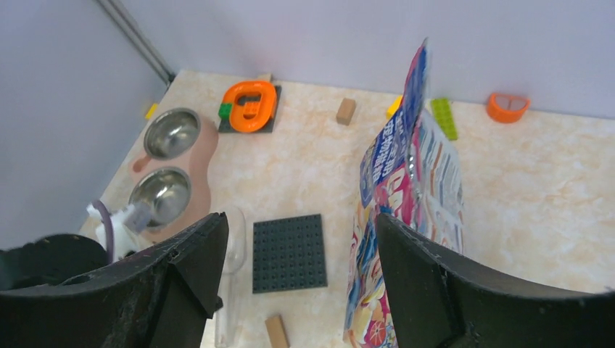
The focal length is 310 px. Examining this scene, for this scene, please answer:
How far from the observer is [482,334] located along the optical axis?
0.060 metres

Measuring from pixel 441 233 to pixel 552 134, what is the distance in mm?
405

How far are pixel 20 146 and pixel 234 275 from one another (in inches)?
18.93

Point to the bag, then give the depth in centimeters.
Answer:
[406,181], 26.0 centimeters

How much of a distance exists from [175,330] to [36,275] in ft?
0.714

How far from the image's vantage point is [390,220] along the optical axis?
133 millimetres

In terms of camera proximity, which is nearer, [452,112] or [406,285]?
[406,285]

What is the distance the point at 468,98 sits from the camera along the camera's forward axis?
0.614 m

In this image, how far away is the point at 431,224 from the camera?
0.303 meters

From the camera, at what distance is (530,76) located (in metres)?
0.530

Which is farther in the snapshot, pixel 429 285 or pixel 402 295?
pixel 402 295

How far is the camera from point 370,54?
599 millimetres

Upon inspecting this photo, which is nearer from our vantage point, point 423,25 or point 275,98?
point 423,25

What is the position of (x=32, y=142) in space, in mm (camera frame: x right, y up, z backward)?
(-540, 66, -609)

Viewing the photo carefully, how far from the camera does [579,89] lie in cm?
52.2

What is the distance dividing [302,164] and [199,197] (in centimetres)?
21.1

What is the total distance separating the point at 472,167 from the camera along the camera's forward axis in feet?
1.834

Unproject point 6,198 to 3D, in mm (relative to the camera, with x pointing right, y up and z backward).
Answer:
(-571, -42, -588)
